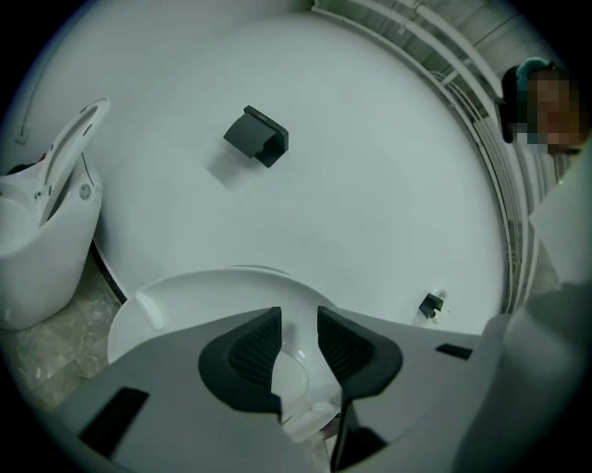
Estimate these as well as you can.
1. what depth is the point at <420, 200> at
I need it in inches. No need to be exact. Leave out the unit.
21
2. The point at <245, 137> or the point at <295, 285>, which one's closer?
point at <295, 285>
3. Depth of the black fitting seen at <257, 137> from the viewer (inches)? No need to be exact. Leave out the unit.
14
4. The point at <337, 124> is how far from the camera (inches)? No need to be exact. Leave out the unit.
18
